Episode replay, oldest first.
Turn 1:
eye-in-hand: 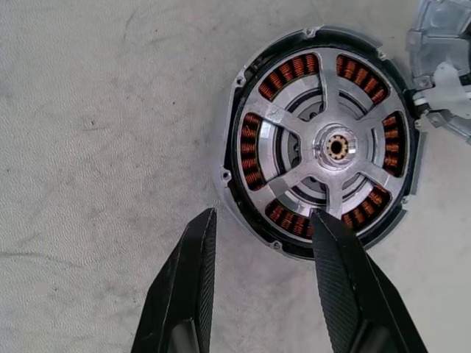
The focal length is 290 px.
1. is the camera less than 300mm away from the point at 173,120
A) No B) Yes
B
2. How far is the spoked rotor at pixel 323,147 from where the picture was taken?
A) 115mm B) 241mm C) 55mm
A
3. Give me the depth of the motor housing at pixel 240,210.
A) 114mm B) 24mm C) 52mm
A
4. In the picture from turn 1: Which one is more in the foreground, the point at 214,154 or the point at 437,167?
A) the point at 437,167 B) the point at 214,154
B
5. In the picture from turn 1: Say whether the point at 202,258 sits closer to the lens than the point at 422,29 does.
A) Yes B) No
A
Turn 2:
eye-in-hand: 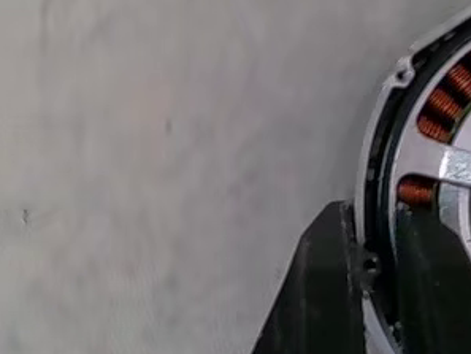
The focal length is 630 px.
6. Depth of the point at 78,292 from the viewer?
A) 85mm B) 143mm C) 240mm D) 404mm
B
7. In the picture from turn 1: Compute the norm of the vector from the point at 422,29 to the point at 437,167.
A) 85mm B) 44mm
A
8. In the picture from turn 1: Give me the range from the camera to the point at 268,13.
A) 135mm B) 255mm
A
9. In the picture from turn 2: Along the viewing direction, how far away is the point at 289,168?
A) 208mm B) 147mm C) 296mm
B
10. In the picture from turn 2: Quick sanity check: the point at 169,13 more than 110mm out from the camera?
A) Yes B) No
A
